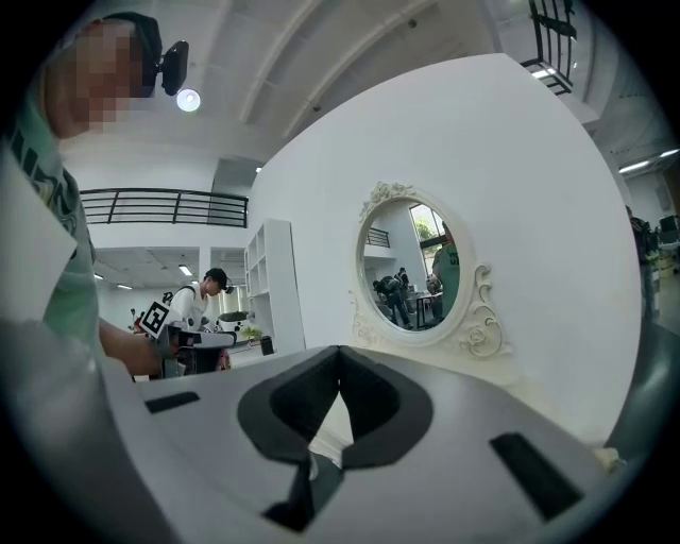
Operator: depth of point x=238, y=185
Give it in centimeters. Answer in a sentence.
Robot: Along the camera's viewing axis, point x=238, y=185 is 352 cm out.
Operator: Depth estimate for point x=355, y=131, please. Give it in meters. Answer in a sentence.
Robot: Point x=355, y=131 is at a depth of 0.81 m.
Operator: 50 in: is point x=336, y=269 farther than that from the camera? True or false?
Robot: False
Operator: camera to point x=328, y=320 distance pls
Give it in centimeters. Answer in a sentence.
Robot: The camera is separated from point x=328, y=320 by 102 cm.
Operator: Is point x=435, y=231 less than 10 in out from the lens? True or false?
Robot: False
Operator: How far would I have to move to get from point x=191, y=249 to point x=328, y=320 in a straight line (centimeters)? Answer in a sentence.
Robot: Between point x=191, y=249 and point x=328, y=320, the distance is 315 cm.
